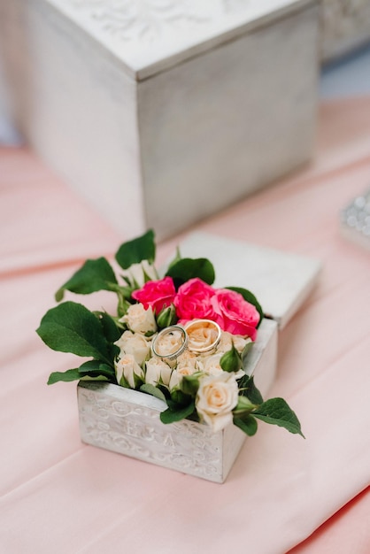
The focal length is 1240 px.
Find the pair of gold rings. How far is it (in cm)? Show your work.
Position in the image: (187, 339)
Opposite edges: (151, 348), (220, 330)
Size in pixels = √((220 − 151)² + (348 − 330)²) = 71 px
Actual size ≈ 3.8 cm
Distance = focal length × actual size ÷ size in pixels = 1240 × 3.8 ÷ 71 = 66.4 cm
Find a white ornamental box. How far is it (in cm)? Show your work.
Position in the image: (187, 436)
Opposite edges: (134, 456), (289, 254)
Size in pixels = √((289 − 134)² + (456 − 254)²) = 255 px
Actual size ≈ 14.1 cm
Distance = focal length × actual size ÷ size in pixels = 1240 × 14.1 ÷ 255 = 68.6 cm
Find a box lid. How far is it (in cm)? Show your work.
Position in the image: (258, 272)
Opposite edges: (185, 240), (307, 293)
Size in pixels = √((307 − 185)² + (293 − 240)²) = 133 px
Actual size ≈ 8.3 cm
Distance = focal length × actual size ÷ size in pixels = 1240 × 8.3 ÷ 133 = 77.4 cm
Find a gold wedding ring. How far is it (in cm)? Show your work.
Position in the image: (170, 342)
Opposite edges: (154, 355), (184, 330)
Size in pixels = √((184 − 154)² + (355 − 330)²) = 39 px
Actual size ≈ 2.1 cm
Distance = focal length × actual size ÷ size in pixels = 1240 × 2.1 ÷ 39 = 66.8 cm
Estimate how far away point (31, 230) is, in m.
0.862
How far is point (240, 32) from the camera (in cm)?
79.4
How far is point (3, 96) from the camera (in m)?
0.934
